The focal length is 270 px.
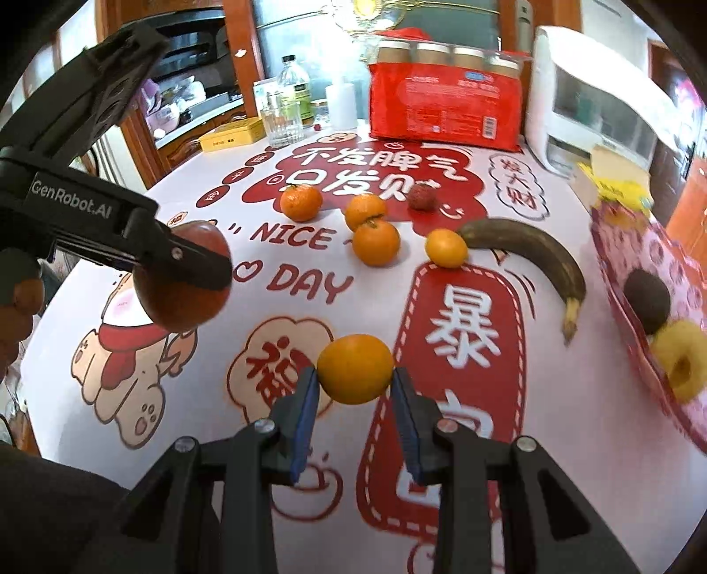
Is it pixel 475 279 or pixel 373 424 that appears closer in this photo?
pixel 373 424

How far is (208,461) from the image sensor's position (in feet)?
0.205

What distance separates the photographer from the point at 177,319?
0.124 meters

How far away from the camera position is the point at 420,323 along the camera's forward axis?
0.189m

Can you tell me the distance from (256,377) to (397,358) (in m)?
0.097

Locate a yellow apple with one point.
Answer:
(681,360)

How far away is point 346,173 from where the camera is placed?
1.136 ft

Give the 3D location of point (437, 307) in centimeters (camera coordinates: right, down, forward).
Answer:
(6.2, 0.3, 19.6)

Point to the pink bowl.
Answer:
(619, 247)

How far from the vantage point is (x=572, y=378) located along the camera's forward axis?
14.6cm

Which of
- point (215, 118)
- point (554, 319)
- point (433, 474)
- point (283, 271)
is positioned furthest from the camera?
point (215, 118)

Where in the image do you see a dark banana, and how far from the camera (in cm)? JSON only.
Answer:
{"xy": [530, 254], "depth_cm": 20.9}

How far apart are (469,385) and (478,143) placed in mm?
444

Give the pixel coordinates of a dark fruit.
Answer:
(647, 293)

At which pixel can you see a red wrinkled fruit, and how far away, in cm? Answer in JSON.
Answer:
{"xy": [421, 198], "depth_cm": 26.2}

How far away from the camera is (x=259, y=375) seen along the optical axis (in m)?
0.174

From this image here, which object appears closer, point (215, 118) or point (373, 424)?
point (373, 424)

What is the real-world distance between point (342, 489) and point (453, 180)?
360mm

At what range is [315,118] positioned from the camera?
52.2 centimetres

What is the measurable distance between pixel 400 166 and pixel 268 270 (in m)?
0.250

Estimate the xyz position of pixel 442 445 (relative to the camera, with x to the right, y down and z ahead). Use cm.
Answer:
(2.7, 4.3, 7.1)

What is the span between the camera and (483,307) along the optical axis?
0.633 ft
